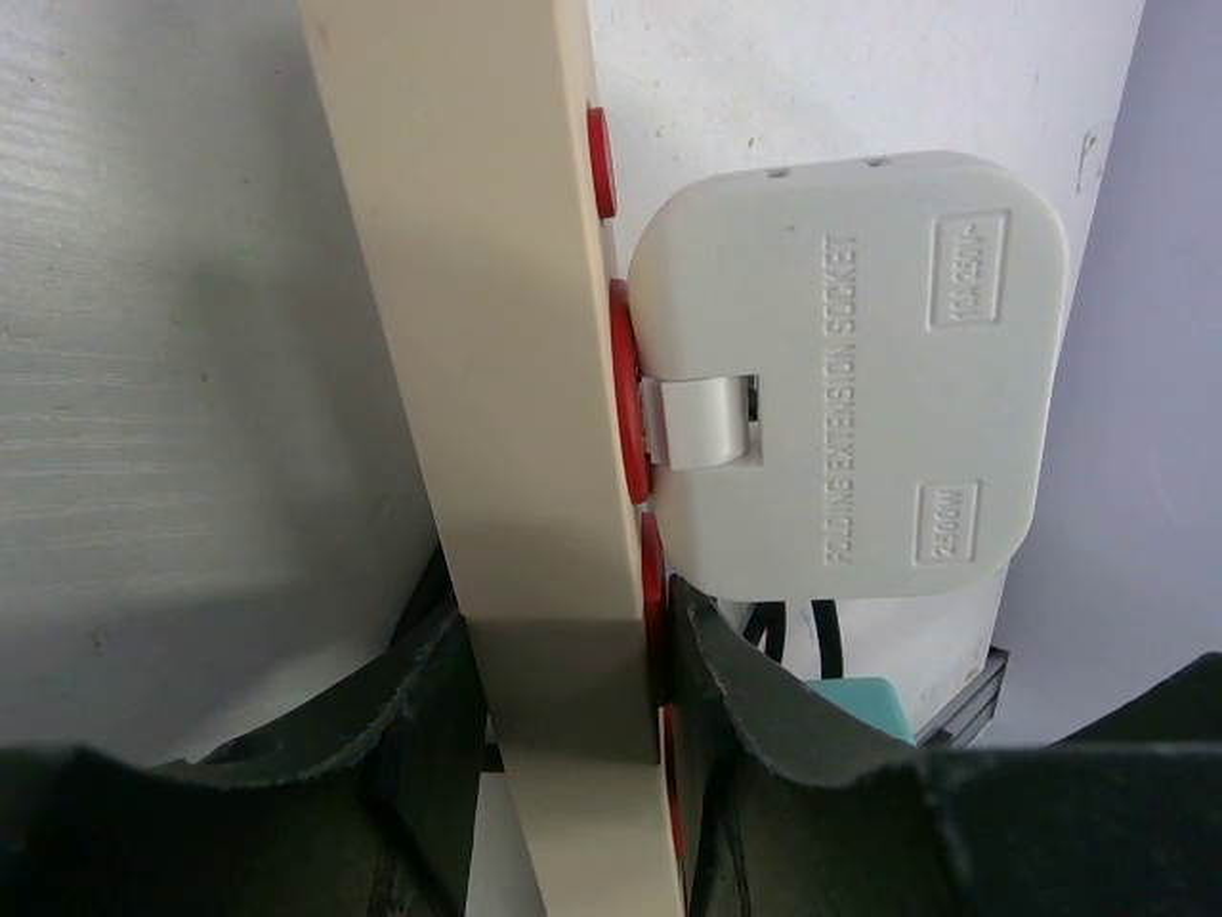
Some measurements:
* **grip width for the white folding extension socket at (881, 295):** 56 millimetres
